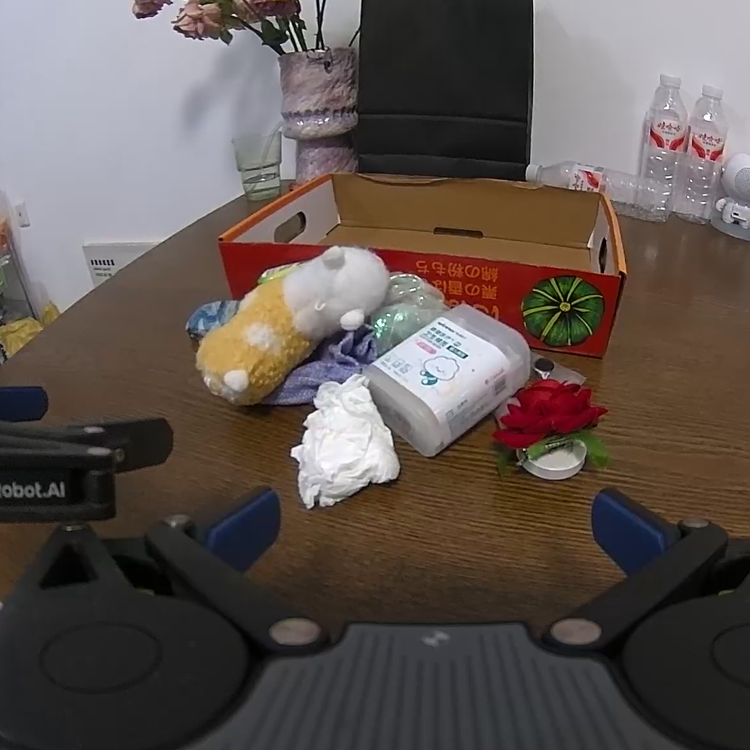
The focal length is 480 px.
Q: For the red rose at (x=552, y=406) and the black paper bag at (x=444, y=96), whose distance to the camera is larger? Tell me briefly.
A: Farther: the black paper bag
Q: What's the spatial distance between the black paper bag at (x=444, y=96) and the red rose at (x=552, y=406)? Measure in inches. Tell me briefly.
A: About 21.6 in apart.
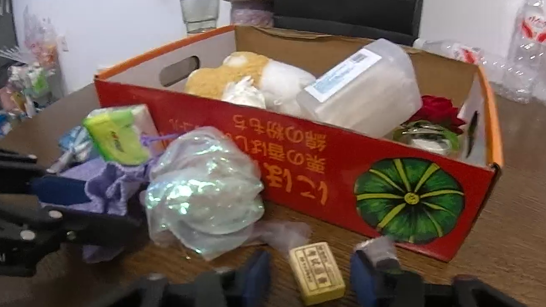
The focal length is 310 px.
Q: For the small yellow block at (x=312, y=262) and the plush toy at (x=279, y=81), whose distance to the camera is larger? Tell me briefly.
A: Farther: the plush toy
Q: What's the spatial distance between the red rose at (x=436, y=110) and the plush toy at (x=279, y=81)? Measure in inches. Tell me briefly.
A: About 5.8 in apart.
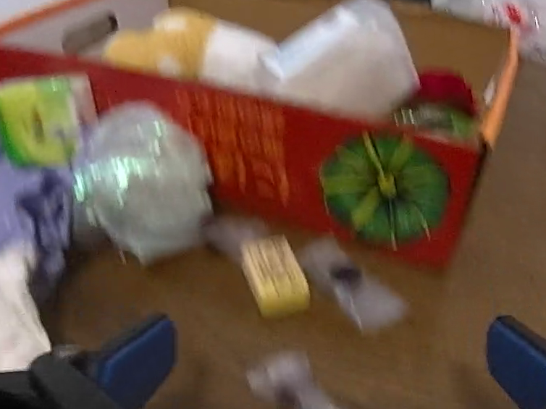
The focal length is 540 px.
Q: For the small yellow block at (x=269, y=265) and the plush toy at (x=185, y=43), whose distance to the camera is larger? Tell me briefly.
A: Farther: the plush toy
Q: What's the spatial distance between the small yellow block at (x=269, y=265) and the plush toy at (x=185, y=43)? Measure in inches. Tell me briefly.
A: About 8.1 in apart.
